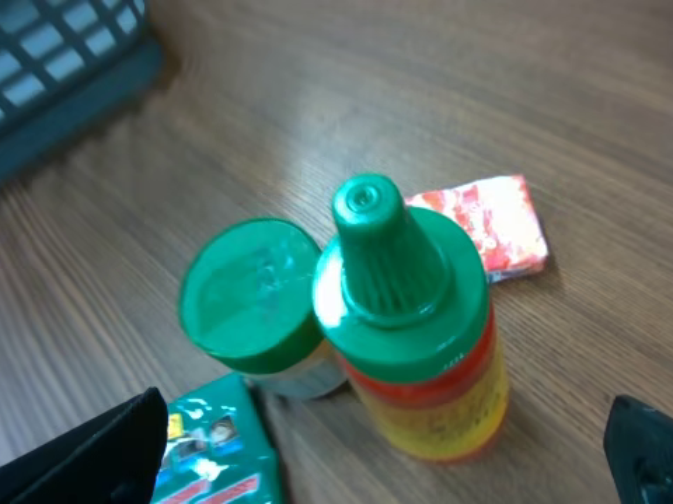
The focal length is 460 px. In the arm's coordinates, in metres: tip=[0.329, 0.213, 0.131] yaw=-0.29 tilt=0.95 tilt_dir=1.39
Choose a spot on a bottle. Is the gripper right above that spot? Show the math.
Bottle: pixel (401, 301)
Going straight down, the gripper lands at: (417, 451)
Error right in the image ≈ 0.006 m (measured parallel to the ground, though from here the point appears left of the landing spot)
Error up in the image ≈ 0.019 m
Image right, in the arm's axes = (cos(yaw), sin(yaw)) = (cos(-0.29), sin(-0.29)) = (0.958, -0.286)
Image up, in the arm's axes = (-sin(yaw), cos(yaw)) = (0.286, 0.958)
Move = error right × image right + error up × image up = 0.006 × (0.958, -0.286) + 0.019 × (0.286, 0.958) = (0.011, 0.016) m
Goal = tip + move = (0.329, 0.213) + (0.011, 0.016) = (0.340, 0.229) m
Length of the move = √(0.011² + 0.016²) = 0.019 m
Lined up (within 0.02 m)? 0.019 < 0.02, so yes
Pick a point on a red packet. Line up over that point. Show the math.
Red packet: pixel (485, 205)
Going straight down, the gripper lands at: (417, 451)
Error right in the image ≈ 0.037 m
Error up in the image ≈ 0.132 m
Image right, in the arm's axes = (cos(yaw), sin(yaw)) = (cos(-0.29), sin(-0.29)) = (0.958, -0.286)
Image up, in the arm's axes = (-sin(yaw), cos(yaw)) = (0.286, 0.958)
Move = error right × image right + error up × image up = 0.037 × (0.958, -0.286) + 0.132 × (0.286, 0.958) = (0.073, 0.116) m
Goal = tip + move = (0.329, 0.213) + (0.073, 0.116) = (0.402, 0.329) m
Length of the move = √(0.073² + 0.116²) = 0.137 m
Already lined up (within 0.02 m)? 0.137 ≥ 0.02, so no
